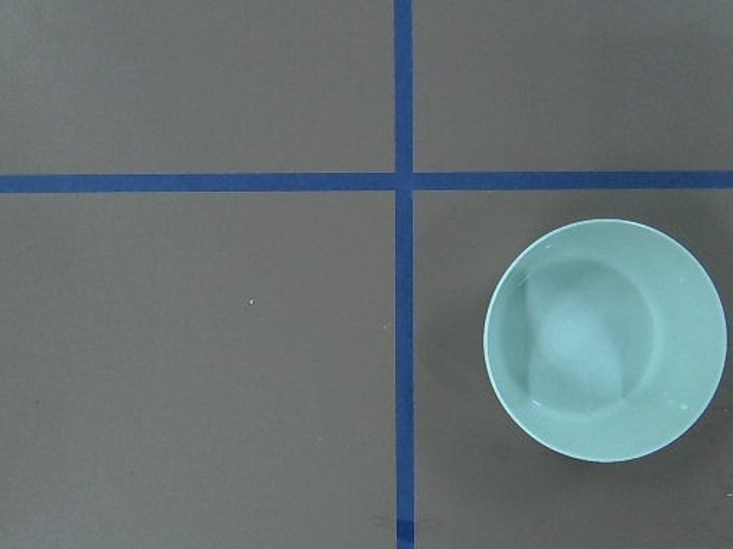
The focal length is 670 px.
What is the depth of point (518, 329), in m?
0.379
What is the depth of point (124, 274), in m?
0.381
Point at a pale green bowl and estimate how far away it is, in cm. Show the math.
Pixel: (603, 337)
Edges: (605, 219), (605, 461)
Size in pixels = 461 − 219 = 242 px
Physical size ≈ 12.7 cm
Distance = focal length × physical size / size in pixels = 670 × 12.7 / 242 = 35.2 cm
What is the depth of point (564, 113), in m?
0.378
